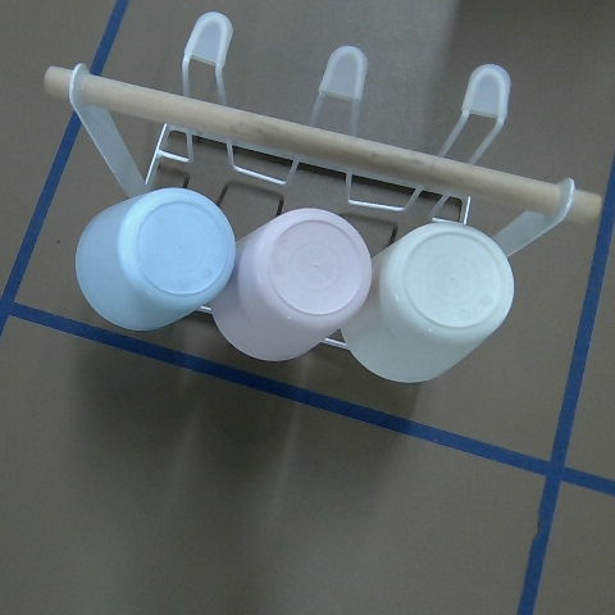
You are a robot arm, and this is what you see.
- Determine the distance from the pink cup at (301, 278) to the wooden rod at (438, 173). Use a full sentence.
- The distance separating the pink cup at (301, 278) and the wooden rod at (438, 173) is roughly 2.9 inches.
